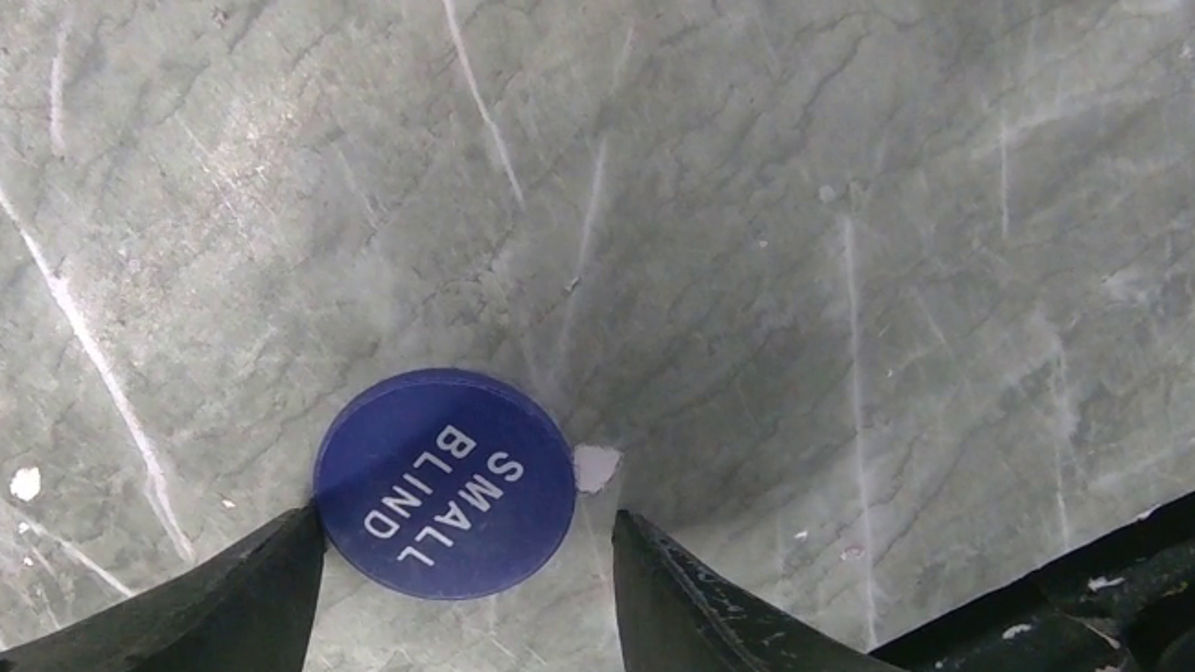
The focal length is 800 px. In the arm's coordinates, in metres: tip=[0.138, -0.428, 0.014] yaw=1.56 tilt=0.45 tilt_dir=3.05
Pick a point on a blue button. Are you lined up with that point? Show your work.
Blue button: pixel (442, 464)
Going straight down, the gripper lands at: (464, 525)
Gap right in the image ≈ -0.004 m
Gap up in the image ≈ 0.014 m
Image right, in the arm's axes = (cos(yaw), sin(yaw)) = (cos(1.56), sin(1.56)) = (0.011, 1.000)
Image up, in the arm's axes = (-sin(yaw), cos(yaw)) = (-1.000, 0.011)
Move = gap right × image right + gap up × image up = -0.004 × (0.011, 1.000) + 0.014 × (-1.000, 0.011) = (-0.014, -0.004) m
Goal = tip + move = (0.138, -0.428) + (-0.014, -0.004) = (0.124, -0.432) m
Length of the move = √((-0.014)² + (-0.004)²) = 0.015 m
Lined up (within 0.02 m)? 0.015 < 0.02, so yes
